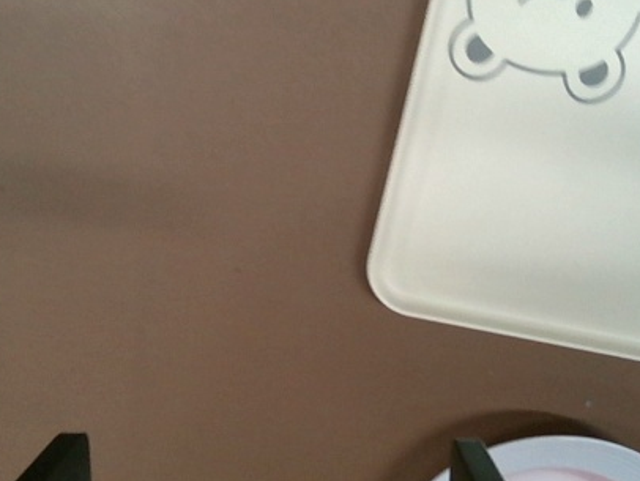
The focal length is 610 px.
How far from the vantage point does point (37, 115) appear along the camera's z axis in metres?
0.385

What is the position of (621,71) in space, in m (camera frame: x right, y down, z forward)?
(0.178, -0.100, 0.362)

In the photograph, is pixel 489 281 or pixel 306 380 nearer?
pixel 489 281

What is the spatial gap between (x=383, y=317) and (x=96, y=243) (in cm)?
20.2

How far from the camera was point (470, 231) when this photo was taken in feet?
1.298

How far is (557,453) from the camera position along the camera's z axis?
413 millimetres

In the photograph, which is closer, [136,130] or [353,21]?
[353,21]

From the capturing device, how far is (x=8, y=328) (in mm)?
434

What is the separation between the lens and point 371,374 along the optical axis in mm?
434

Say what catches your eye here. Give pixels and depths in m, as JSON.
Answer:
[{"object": "plate", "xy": [620, 477], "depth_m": 0.421}]

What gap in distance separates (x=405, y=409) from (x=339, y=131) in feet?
0.673

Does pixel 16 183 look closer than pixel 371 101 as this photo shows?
No

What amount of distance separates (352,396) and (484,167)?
0.186m

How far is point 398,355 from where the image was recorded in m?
0.429

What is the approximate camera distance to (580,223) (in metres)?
0.391

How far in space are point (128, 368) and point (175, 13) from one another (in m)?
0.247

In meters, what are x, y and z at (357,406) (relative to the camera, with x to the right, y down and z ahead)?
(0.027, 0.120, 0.442)

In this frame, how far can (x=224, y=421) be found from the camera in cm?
45.2
